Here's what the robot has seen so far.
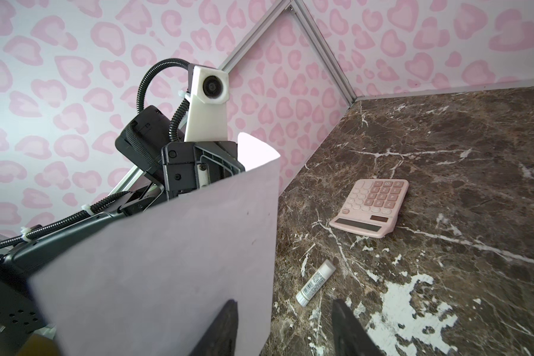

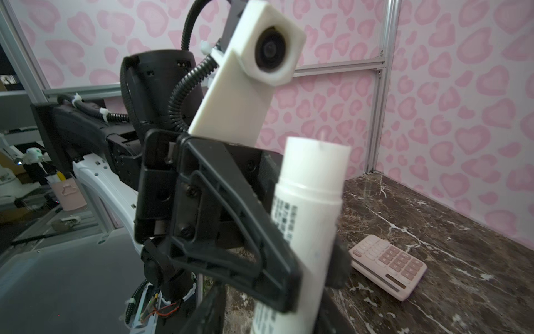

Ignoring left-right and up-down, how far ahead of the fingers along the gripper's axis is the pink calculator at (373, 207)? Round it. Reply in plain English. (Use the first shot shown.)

About 28 centimetres, forward only.

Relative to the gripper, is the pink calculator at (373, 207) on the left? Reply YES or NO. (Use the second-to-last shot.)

NO

